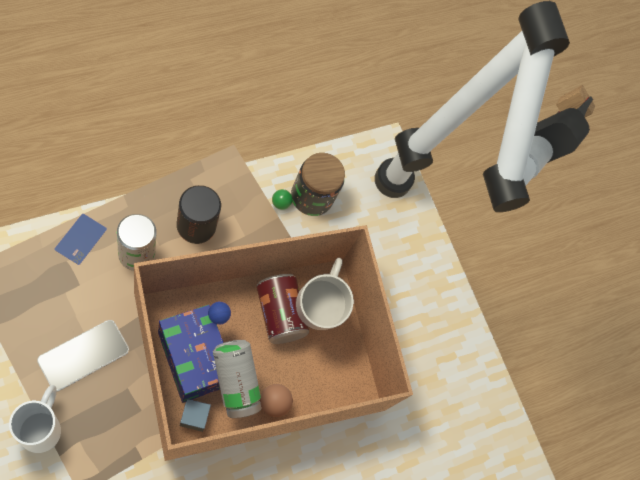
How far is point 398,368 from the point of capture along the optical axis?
4.605ft

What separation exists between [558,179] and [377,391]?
1622 mm

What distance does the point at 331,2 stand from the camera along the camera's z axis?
9.738 ft

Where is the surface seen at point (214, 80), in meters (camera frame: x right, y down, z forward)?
(-0.347, -0.524, 2.768)

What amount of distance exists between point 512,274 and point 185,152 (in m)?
1.124

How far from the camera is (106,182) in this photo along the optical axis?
2.572m

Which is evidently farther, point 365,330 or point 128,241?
point 365,330

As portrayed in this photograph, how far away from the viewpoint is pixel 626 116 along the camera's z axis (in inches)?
120.38

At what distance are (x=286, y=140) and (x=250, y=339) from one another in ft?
4.344

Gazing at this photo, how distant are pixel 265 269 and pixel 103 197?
45.83 inches

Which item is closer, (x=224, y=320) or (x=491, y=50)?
(x=224, y=320)

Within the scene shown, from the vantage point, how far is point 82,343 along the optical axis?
145.4 centimetres

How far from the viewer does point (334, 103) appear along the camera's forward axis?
111.40 inches

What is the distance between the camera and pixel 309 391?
4.954 ft

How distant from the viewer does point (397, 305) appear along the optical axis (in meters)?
1.605

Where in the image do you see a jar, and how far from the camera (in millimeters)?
(237, 378), 1342 millimeters

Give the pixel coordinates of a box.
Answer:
[191, 352]

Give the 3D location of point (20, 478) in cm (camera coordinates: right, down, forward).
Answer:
(-48.7, 38.8, 136.9)
